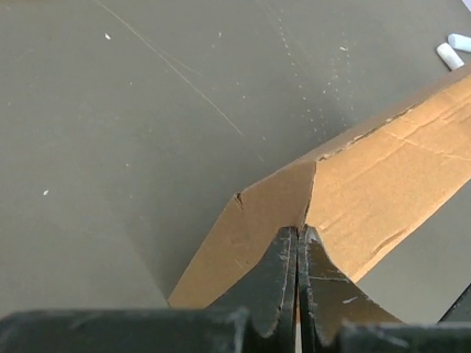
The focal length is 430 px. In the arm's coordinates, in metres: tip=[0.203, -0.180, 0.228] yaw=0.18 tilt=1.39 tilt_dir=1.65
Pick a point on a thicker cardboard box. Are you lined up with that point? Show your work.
Thicker cardboard box: at (371, 183)
Spot straight below the gripper: (174, 329)
Gap right in the picture ≈ 0.051 m
Gap up in the picture ≈ 0.044 m
Picture right, in the arm's axes = (cos(yaw), sin(yaw)) = (cos(0.18), sin(0.18)) = (0.984, 0.179)
Picture up, in the arm's axes = (-sin(yaw), cos(yaw)) = (-0.179, 0.984)
Move = gap right × picture right + gap up × picture up = 0.051 × (0.984, 0.179) + 0.044 × (-0.179, 0.984) = (0.042, 0.052) m
Target = tip + move = (0.203, -0.180) + (0.042, 0.052) = (0.245, -0.128) m
Length of the move = √(0.042² + 0.052²) = 0.067 m
Lined up (within 0.02 m)? 0.067 ≥ 0.02, so no
